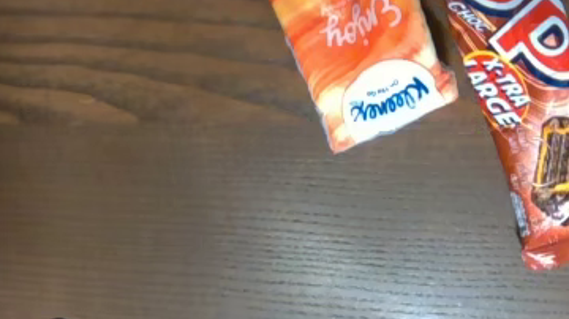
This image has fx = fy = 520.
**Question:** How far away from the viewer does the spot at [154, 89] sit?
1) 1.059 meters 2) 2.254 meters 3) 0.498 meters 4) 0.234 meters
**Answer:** 4

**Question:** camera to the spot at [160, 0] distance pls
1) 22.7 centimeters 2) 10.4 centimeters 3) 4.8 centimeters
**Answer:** 1

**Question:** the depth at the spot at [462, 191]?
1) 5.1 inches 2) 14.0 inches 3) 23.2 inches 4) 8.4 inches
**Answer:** 4

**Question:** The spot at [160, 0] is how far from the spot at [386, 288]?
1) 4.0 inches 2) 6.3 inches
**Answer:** 2

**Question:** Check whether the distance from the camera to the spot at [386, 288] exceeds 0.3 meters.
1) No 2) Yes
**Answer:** 1

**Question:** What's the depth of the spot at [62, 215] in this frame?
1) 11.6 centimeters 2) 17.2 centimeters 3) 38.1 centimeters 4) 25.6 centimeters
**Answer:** 4

